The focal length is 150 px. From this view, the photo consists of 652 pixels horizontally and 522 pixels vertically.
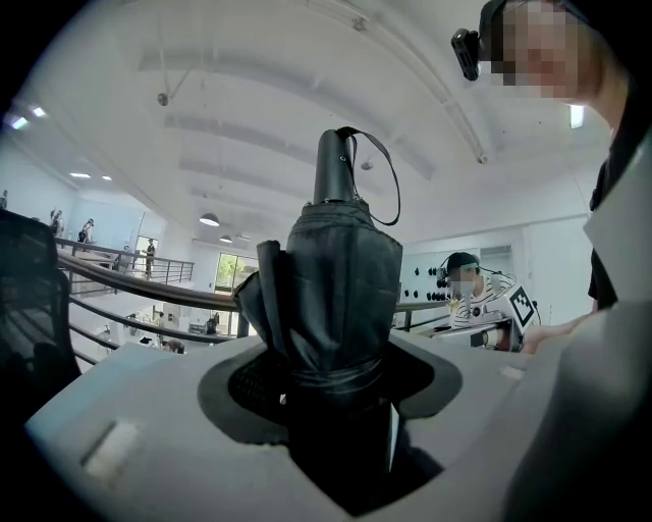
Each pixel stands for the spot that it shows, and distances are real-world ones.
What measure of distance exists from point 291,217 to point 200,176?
10.954 feet

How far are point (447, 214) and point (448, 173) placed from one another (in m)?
0.94

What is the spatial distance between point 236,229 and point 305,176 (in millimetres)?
4090

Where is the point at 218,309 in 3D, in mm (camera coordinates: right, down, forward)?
(-525, 254, 623)

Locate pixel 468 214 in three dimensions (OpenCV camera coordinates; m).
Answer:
(2.502, -0.749, 2.141)

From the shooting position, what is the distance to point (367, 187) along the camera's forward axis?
3899 mm

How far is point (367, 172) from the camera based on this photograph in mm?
3343

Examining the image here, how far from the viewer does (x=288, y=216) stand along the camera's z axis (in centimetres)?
555.7

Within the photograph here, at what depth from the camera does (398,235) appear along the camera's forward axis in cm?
356.9

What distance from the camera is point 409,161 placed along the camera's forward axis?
2552mm

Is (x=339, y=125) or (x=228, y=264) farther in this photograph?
(x=228, y=264)

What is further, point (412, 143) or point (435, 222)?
point (435, 222)

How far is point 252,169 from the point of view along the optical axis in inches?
137.87

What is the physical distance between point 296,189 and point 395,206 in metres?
2.85

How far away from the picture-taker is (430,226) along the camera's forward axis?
2834 mm

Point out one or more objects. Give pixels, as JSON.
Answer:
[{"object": "black chair", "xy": [30, 306]}]

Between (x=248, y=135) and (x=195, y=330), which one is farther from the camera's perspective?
(x=195, y=330)

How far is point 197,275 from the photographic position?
18.786 ft
